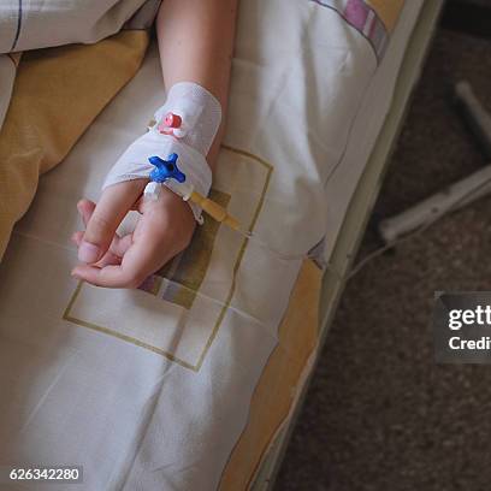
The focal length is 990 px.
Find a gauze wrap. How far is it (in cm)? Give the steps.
Pixel: (176, 140)
Endpoints: (104, 189), (212, 95)
Size in pixels = √((212 - 104)² + (189 - 95)²) = 143 px
Physical size ≈ 13.5 cm
Depth = focal length · physical size / size in pixels = 990 · 13.5 / 143 = 93.5 cm
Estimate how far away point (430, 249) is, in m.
1.434
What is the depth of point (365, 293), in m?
1.418
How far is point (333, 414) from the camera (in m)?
1.358
